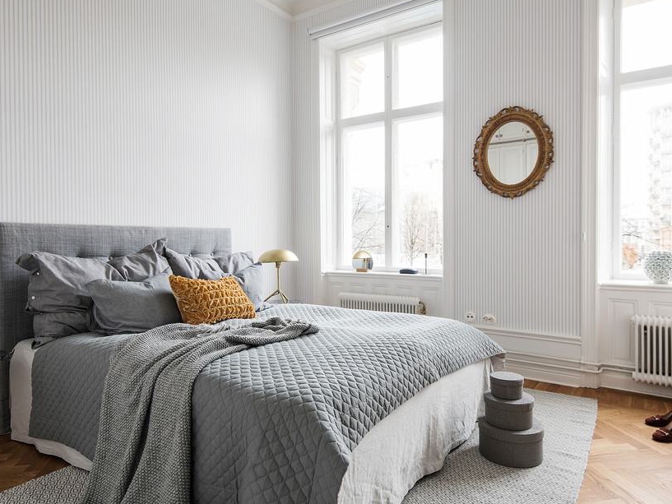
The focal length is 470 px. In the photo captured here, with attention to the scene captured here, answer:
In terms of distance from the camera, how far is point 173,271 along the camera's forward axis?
291cm

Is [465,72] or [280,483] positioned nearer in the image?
[280,483]

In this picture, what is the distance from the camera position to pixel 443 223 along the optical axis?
3783mm

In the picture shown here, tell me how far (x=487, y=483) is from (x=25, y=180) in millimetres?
2802

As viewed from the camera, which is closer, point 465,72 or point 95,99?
point 95,99

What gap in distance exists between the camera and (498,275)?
3540 millimetres

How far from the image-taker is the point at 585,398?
300 centimetres

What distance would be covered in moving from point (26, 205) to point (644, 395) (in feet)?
13.0

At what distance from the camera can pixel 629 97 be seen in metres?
3.38

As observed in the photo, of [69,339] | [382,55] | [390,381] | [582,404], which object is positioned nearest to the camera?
[390,381]

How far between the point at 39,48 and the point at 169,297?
1.62 meters

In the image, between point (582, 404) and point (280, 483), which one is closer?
point (280, 483)

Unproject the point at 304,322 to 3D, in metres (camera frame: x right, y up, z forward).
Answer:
(-0.15, -0.33, 2.21)

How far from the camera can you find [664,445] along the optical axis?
2.32 metres

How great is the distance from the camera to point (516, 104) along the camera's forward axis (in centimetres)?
344

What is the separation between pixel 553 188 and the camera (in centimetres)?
329

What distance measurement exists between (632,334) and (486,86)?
2.05 meters

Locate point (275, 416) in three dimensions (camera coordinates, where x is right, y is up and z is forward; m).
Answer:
(-0.18, -0.49, 1.39)

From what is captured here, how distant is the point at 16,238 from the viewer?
2.53 meters

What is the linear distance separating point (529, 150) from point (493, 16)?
1.06 metres

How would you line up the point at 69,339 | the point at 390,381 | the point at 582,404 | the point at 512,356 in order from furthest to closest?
the point at 512,356
the point at 582,404
the point at 69,339
the point at 390,381

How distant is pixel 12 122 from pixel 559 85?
341 cm

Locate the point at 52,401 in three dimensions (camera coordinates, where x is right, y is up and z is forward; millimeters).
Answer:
(-1300, -686, 2181)
